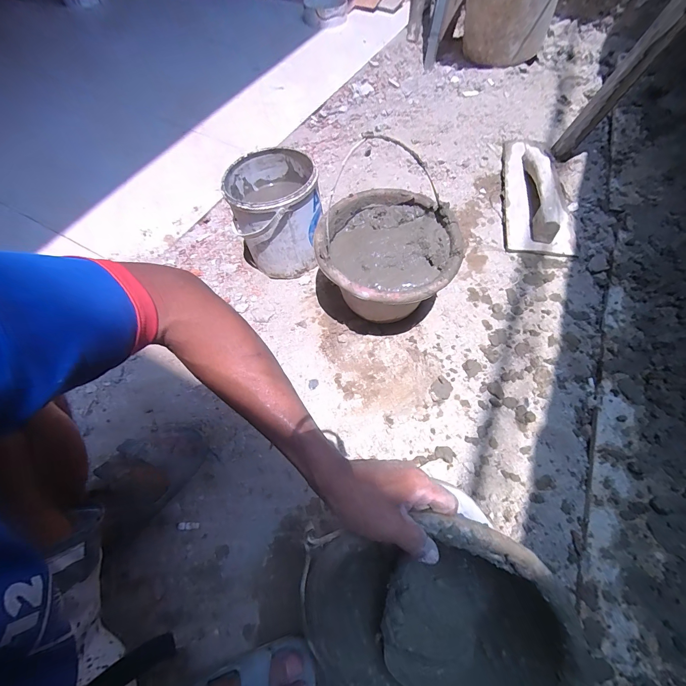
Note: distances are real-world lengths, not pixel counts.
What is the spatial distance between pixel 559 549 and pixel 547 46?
4.926ft

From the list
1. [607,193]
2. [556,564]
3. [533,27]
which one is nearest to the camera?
[556,564]

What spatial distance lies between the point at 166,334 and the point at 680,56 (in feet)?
4.923

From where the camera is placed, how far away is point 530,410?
566 mm

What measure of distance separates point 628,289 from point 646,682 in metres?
0.610

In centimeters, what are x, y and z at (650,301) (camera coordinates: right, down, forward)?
(58.7, -7.8, 63.9)

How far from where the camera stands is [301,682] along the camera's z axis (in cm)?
40.5

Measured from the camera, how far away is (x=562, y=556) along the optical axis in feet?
1.556

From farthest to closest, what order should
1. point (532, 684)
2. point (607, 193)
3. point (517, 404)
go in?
point (607, 193)
point (517, 404)
point (532, 684)

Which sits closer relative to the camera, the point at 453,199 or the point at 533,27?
the point at 453,199

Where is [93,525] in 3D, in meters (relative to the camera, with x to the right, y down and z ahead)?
(-0.252, 0.184, 0.339)

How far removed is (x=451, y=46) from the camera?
1.279 metres

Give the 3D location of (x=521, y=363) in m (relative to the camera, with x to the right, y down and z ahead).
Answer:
(0.326, 0.037, 0.613)

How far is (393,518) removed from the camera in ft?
0.933

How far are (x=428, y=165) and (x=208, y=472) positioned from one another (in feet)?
2.865

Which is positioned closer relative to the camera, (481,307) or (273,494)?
(273,494)

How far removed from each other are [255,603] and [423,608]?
253mm

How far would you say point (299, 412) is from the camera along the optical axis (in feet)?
1.032

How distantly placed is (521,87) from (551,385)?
3.200 ft

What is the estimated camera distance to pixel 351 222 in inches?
24.69

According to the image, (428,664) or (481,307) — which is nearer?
(428,664)

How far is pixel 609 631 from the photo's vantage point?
42.1cm

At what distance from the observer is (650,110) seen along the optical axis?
934mm
